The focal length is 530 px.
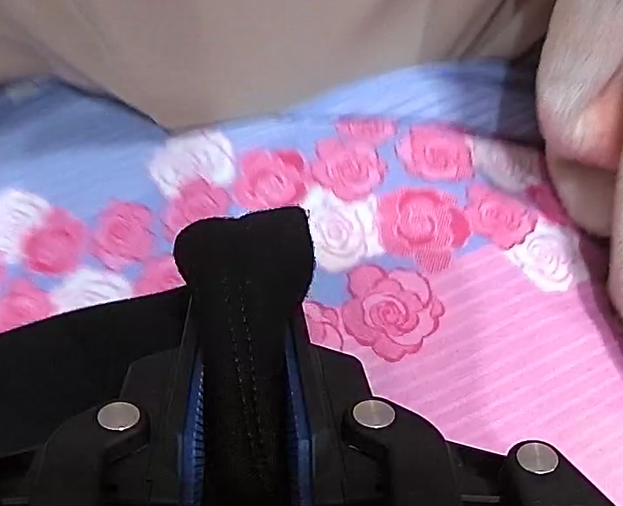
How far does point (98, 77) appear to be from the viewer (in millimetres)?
210

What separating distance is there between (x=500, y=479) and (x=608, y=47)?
0.462 feet

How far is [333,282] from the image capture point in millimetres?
199

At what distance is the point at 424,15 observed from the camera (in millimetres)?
227

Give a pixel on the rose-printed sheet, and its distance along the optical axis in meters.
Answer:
(106, 154), 0.232 meters

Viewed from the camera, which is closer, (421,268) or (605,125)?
(605,125)

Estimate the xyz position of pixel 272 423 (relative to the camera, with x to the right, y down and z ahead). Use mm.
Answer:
(-7, 34, 103)

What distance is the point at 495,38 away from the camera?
0.785 feet

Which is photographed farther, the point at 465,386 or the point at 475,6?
the point at 475,6

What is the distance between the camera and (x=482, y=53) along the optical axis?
24.5 centimetres

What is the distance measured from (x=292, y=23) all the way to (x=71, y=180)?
12.2cm

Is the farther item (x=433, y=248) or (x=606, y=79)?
(x=433, y=248)

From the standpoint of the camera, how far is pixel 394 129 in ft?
0.748

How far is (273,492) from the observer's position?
9.9 centimetres

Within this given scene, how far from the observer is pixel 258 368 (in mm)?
108

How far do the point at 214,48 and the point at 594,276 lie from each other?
0.589 ft

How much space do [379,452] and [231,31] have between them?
0.573 feet

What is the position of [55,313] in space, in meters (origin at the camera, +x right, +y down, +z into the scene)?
(-0.102, 0.027, 0.200)
